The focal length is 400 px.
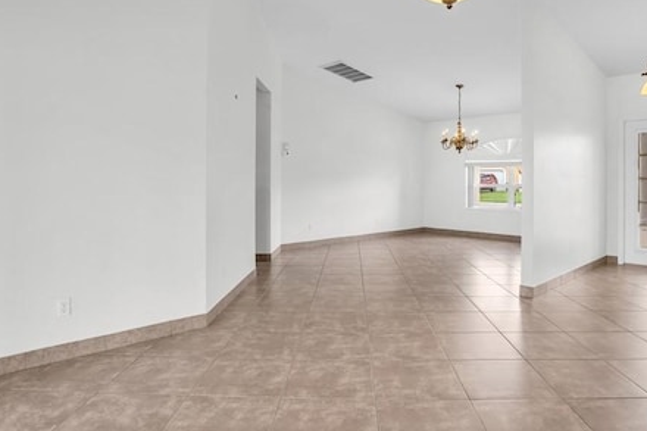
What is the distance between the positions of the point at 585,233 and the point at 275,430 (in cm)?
506

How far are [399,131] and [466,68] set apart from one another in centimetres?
334

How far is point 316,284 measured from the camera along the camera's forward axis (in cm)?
478

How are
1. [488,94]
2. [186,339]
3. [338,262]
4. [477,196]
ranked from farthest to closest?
[477,196] → [488,94] → [338,262] → [186,339]

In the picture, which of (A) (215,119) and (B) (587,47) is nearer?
(A) (215,119)

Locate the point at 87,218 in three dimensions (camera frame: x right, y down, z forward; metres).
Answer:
(-1.62, 0.01, 2.87)

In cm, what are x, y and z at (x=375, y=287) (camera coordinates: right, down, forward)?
(61, 80, 463)

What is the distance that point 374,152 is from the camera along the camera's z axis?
8691 mm

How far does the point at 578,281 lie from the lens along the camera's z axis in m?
4.84

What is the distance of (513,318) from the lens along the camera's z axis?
352 cm

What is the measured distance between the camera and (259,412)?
2158 millimetres

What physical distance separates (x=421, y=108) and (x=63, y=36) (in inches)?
287

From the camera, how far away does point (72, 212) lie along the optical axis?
2826mm

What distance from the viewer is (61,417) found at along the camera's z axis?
85.8 inches

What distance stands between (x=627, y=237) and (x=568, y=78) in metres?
2.84

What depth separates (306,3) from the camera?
14.4ft

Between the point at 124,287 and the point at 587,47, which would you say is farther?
the point at 587,47

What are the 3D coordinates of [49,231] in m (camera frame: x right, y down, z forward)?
(-1.79, 0.09, 2.77)

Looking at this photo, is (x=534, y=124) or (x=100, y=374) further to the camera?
(x=534, y=124)

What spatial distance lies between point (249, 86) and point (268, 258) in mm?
2647

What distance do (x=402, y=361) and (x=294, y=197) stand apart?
4781mm

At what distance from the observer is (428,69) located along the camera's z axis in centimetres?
624

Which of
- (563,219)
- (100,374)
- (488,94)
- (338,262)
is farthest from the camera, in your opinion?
(488,94)
